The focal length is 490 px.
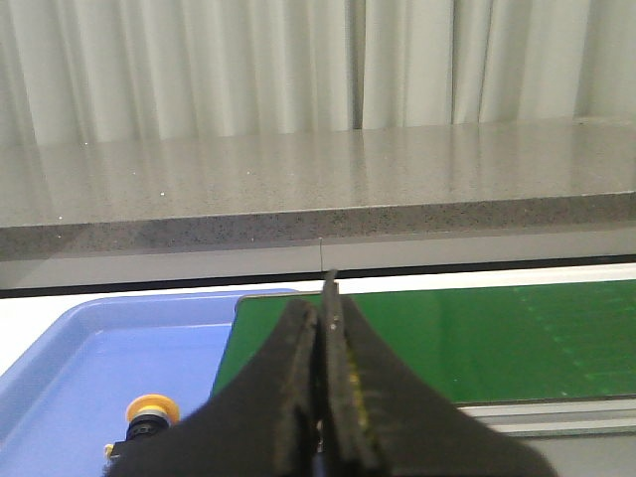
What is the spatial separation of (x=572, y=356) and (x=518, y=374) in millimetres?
46

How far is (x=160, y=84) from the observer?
112.3 centimetres

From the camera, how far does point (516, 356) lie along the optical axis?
34.4 cm

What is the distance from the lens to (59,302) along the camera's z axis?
61.9 centimetres

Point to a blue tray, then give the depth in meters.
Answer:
(70, 367), 0.474 meters

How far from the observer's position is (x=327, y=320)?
0.333ft

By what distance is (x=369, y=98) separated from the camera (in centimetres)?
115.9

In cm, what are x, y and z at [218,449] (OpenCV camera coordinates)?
(-1.2, 2.9, 6.1)

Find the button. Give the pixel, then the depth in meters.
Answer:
(151, 414), 0.362 meters

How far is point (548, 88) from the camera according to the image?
1.193 metres

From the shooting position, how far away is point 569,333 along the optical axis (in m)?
0.367

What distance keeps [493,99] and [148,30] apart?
0.819 m

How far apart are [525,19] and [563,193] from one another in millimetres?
680

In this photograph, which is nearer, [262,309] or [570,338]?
[570,338]

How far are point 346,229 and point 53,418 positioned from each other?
361mm

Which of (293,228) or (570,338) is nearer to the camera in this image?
(570,338)

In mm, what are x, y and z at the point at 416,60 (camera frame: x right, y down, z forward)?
(226, -361, 1130)

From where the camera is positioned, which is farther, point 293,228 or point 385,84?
point 385,84

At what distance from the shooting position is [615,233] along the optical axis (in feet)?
2.040
